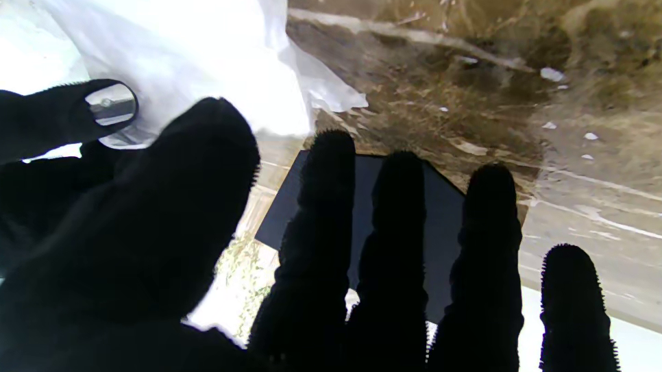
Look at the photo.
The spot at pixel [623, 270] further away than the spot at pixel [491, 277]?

Yes.

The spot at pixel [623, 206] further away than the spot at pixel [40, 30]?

No.

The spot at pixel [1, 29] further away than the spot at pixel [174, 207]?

Yes.

